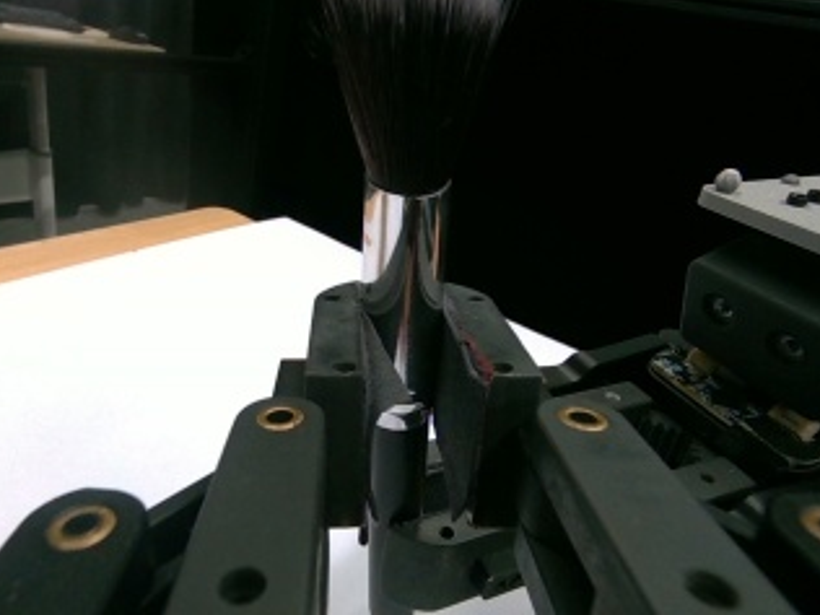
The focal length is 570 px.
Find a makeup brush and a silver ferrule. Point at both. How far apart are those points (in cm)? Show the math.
Makeup brush: at (408, 37), depth ≈ 7.1 cm
Silver ferrule: at (406, 219), depth ≈ 8.7 cm
Gap in the image plane ≈ 2.1 cm
Depth gap = 8.7 - 7.1 = 1.6 cm
Straight-line distance = √(gap in the image plane² + depth gap²) = √(2.1² + 1.6²) = 2.6 cm
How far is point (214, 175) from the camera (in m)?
1.550
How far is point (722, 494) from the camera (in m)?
0.136
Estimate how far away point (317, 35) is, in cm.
142.7
